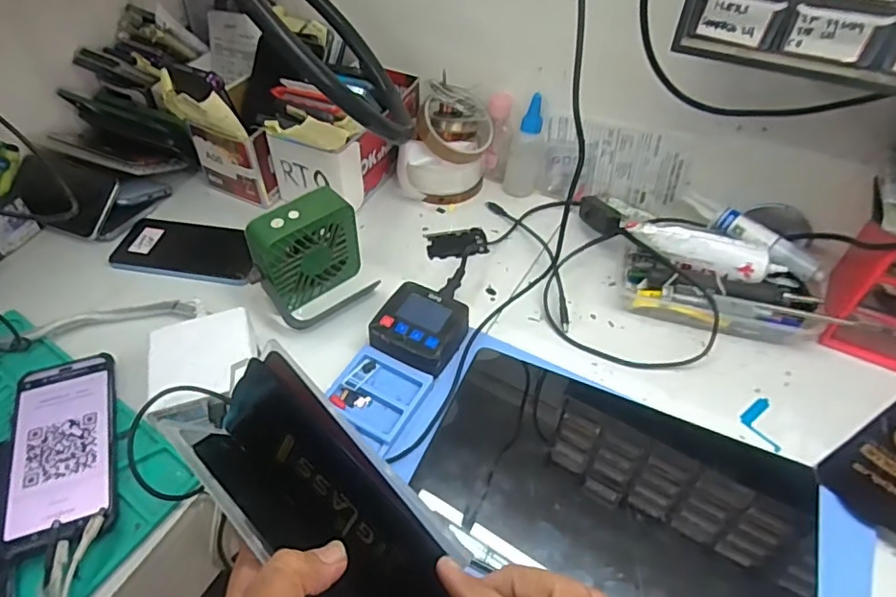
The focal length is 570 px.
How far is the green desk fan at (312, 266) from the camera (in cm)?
52.9
